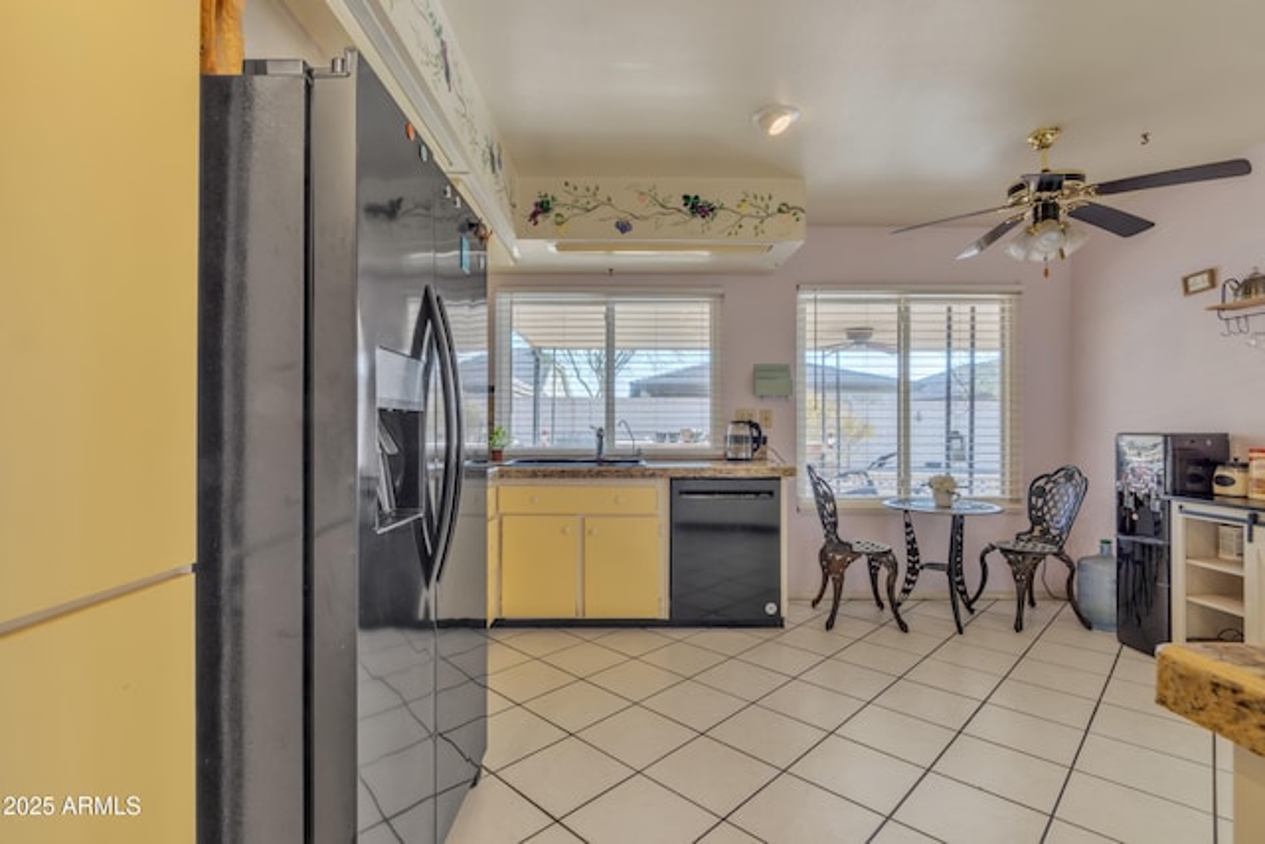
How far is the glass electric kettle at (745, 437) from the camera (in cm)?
387.9
